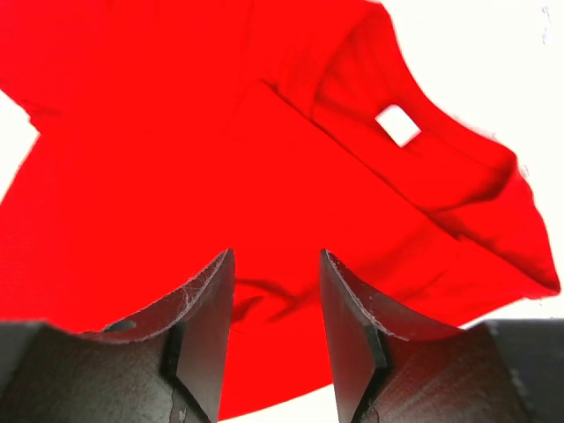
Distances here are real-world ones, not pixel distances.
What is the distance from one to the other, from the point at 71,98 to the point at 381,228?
298 millimetres

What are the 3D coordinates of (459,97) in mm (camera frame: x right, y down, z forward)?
(121, -78, 231)

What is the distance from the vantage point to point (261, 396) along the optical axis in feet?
1.09

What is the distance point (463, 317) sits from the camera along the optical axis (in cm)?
25.8

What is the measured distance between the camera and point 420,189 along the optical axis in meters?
0.24

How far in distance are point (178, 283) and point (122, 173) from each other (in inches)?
4.56

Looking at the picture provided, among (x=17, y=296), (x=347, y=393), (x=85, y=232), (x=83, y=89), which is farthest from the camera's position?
(x=17, y=296)

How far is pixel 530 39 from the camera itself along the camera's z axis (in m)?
0.21

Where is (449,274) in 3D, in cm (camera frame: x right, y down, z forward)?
(12.4, 4.6, 25.1)

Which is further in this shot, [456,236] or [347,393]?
[456,236]

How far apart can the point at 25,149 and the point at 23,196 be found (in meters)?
0.05

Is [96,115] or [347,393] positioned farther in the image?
[96,115]

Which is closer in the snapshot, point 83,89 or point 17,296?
point 83,89

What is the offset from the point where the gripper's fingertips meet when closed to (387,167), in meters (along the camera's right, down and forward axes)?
(0.078, -0.052, 0.094)

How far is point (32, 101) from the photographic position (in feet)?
1.08

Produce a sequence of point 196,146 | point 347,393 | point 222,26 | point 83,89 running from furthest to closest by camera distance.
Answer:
point 83,89 → point 196,146 → point 222,26 → point 347,393

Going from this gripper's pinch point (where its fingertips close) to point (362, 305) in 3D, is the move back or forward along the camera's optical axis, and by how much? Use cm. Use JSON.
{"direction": "back", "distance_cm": 6.1}

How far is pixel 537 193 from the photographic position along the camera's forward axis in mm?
231

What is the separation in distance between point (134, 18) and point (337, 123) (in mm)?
188

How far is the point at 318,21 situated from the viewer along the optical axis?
0.771 feet

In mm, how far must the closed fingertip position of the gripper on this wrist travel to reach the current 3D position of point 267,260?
143

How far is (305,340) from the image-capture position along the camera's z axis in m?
0.30

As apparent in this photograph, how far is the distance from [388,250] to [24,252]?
15.33 inches

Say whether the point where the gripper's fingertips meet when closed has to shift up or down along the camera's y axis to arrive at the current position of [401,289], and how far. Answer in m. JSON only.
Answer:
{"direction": "down", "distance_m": 0.038}

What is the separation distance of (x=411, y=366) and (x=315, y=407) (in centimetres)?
32.2

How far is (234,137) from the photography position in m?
0.27

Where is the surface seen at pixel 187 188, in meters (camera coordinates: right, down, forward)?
(-0.080, -0.021, 0.297)
